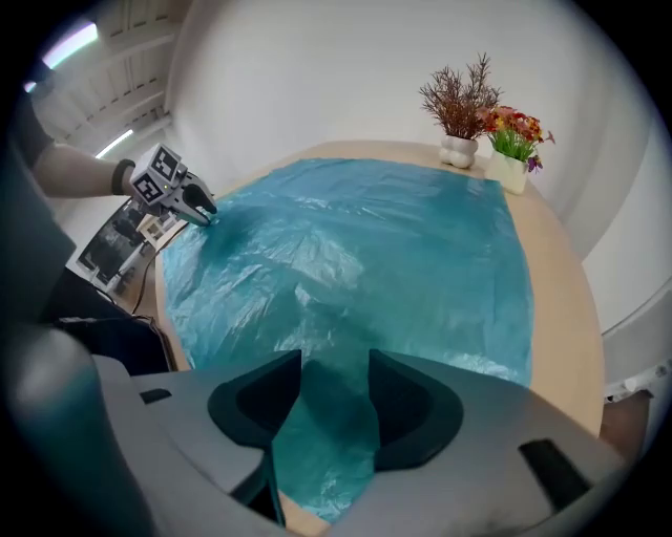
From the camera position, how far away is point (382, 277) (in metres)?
0.128

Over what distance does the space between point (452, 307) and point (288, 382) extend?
0.394 ft

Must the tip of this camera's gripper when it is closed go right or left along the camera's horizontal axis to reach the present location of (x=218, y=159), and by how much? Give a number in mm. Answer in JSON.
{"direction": "left", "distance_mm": 1732}

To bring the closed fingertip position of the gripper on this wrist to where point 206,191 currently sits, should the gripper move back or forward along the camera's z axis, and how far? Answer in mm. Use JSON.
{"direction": "forward", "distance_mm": 185}

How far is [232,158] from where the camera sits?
152.0cm

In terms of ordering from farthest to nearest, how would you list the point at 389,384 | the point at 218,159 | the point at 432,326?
the point at 218,159 > the point at 432,326 > the point at 389,384

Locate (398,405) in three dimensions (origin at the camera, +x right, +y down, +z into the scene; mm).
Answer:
(30, 66, 61)

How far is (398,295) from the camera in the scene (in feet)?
0.380

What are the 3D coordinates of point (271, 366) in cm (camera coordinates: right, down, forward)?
(-3.4, 5.0, 7.1)

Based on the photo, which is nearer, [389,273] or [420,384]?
[420,384]

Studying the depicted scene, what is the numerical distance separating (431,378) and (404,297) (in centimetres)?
6.7

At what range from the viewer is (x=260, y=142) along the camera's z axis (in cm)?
114.2

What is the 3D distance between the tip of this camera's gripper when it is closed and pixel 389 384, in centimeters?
5.1

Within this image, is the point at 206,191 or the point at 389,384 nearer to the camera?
the point at 389,384

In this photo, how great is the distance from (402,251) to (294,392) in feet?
0.469

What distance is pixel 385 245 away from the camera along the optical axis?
14.9 centimetres

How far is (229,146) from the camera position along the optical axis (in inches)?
55.25

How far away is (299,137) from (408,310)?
133.0 centimetres

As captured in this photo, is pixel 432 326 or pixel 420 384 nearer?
pixel 420 384

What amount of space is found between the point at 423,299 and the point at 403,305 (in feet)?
0.054

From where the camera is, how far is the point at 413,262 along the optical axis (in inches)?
5.14

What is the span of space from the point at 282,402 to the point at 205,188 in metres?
0.454

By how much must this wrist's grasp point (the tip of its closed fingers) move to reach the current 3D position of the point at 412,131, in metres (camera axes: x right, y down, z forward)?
(0.354, -0.703, 0.448)

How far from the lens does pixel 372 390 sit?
0.274ft

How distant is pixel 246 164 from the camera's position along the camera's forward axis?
1.459m

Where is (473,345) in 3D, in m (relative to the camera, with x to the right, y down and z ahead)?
(0.089, 0.050, 0.079)

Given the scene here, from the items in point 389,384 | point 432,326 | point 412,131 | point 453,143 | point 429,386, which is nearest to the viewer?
point 429,386
